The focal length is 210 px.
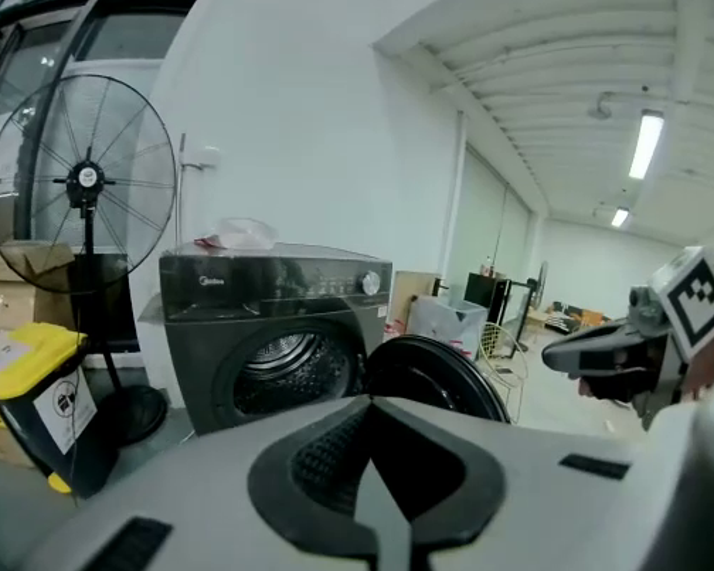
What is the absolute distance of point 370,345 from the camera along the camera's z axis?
67.5 cm

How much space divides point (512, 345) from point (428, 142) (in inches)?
112.39

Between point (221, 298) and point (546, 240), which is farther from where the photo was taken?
point (546, 240)

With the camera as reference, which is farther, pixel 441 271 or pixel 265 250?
pixel 441 271

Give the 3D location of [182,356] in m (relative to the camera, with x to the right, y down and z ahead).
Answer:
(-0.384, 0.151, 0.384)

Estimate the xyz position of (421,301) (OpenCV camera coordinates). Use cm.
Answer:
(56.7, 13.7, 182.6)

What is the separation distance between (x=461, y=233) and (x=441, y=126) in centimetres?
123.5

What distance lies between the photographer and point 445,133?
1.730 m

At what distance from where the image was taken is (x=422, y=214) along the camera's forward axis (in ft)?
5.866

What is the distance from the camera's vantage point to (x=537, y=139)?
1.944 m

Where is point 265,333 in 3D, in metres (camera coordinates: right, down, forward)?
(-0.214, 0.112, 0.475)

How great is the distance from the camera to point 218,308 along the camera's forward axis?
40.8 cm

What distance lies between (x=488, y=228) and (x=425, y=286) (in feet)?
5.874

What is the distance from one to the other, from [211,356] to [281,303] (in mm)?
200

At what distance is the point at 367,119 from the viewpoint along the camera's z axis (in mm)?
1273

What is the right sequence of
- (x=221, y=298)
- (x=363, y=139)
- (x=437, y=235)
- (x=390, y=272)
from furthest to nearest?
1. (x=437, y=235)
2. (x=363, y=139)
3. (x=390, y=272)
4. (x=221, y=298)

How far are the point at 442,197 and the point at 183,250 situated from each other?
81.58 inches

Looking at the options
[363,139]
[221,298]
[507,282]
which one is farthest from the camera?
[507,282]

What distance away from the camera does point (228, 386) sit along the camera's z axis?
0.460 metres

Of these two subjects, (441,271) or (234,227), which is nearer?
(234,227)

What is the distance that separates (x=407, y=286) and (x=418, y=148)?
1207mm

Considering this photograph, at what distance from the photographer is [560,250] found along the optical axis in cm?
404.7

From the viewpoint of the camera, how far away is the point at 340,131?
120.0 centimetres
